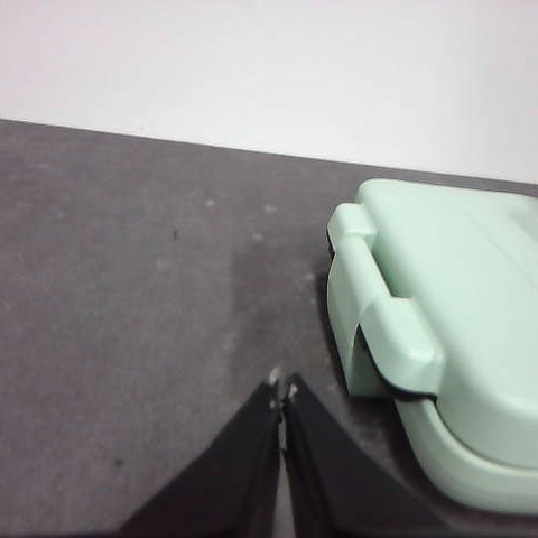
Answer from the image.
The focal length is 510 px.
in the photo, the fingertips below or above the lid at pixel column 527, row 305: below
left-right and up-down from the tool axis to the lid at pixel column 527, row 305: 12.3 centimeters right, then 3.7 centimeters down
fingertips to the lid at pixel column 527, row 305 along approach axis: 13.2 centimeters
